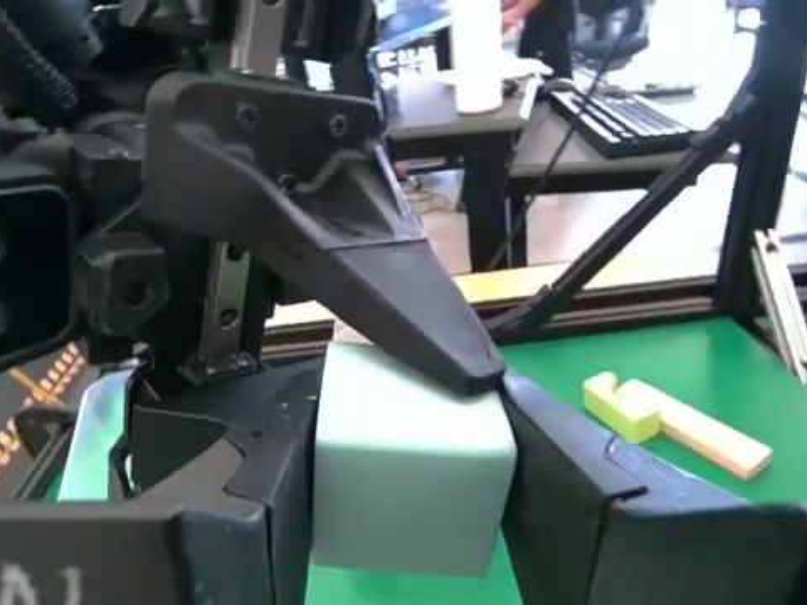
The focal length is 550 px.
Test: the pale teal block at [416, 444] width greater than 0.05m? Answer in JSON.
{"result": false}

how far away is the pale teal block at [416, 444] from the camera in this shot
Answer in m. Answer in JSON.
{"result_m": 0.085}

